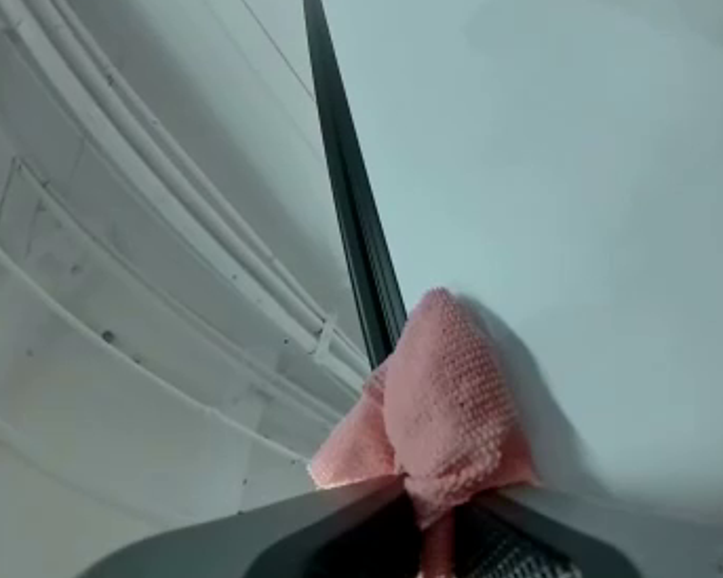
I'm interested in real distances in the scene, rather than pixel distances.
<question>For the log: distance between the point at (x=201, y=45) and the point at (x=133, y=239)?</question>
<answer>1.15 m.</answer>
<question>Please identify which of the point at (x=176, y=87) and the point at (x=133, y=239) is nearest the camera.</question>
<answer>The point at (x=176, y=87).</answer>
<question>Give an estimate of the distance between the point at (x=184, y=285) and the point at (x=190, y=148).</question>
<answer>0.85 m.</answer>
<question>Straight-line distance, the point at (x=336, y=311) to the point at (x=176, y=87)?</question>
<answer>1.57 m.</answer>
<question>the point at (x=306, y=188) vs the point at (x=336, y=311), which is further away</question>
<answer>The point at (x=336, y=311).</answer>
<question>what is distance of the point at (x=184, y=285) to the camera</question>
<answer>2.02 m.</answer>
